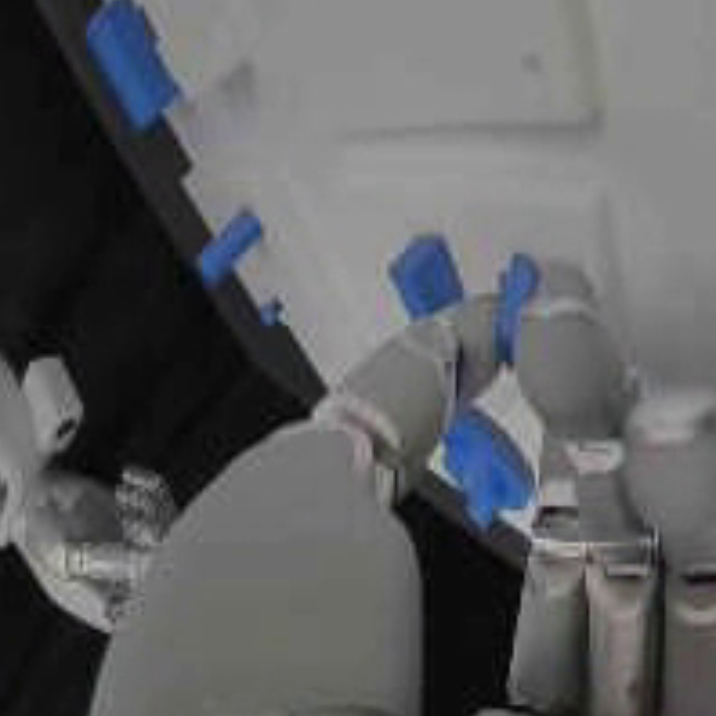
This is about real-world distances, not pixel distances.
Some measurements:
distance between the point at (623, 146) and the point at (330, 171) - 12.6 centimetres
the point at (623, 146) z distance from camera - 10.5 centimetres
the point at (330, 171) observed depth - 20.6 centimetres
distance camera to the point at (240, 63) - 20.1 centimetres
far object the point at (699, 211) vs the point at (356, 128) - the point at (356, 128)
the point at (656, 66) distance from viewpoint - 8.7 centimetres
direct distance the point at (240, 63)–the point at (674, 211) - 17.5 centimetres
